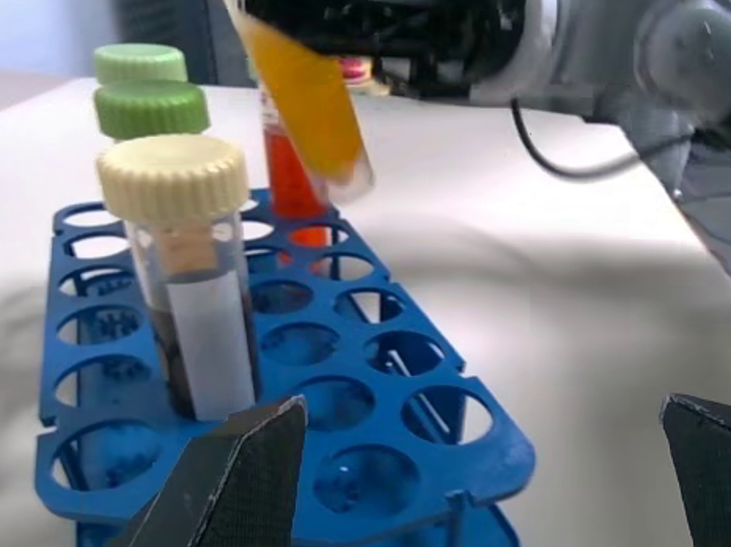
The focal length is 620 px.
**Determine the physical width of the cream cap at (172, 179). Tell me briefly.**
The cream cap at (172, 179) is approximately 1.3 inches in width.

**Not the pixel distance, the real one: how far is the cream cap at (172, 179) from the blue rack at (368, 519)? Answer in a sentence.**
The actual distance between the cream cap at (172, 179) and the blue rack at (368, 519) is close to 3.7 inches.

